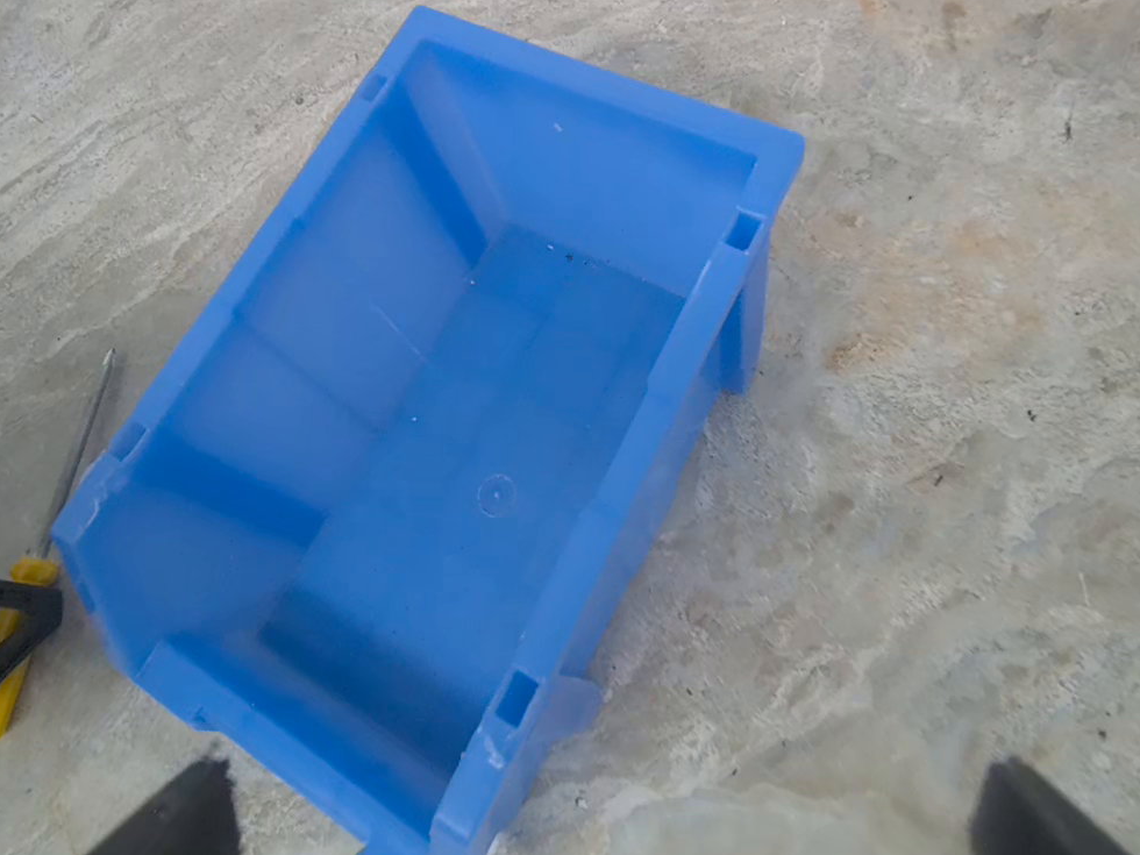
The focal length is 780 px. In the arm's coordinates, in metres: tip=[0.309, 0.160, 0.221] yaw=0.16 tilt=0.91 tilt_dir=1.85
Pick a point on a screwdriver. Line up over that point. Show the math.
Screwdriver: at (34, 570)
Going straight down, the gripper lands at: (695, 763)
Offset right in the image ≈ -0.288 m
Offset up in the image ≈ 0.074 m
Image right, in the arm's axes = (cos(yaw), sin(yaw)) = (cos(0.16), sin(0.16)) = (0.987, 0.159)
Image up, in the arm's axes = (-sin(yaw), cos(yaw)) = (-0.159, 0.987)
Move = offset right * image right + offset up * image up = -0.288 * (0.987, 0.159) + 0.074 * (-0.159, 0.987) = (-0.296, 0.027) m
Target = tip + move = (0.309, 0.160) + (-0.296, 0.027) = (0.013, 0.187) m
Length of the move = sqrt((-0.296)^2 + 0.027^2) = 0.297 m
Lined up already (within 0.02 m)? 0.297 >= 0.02, so no
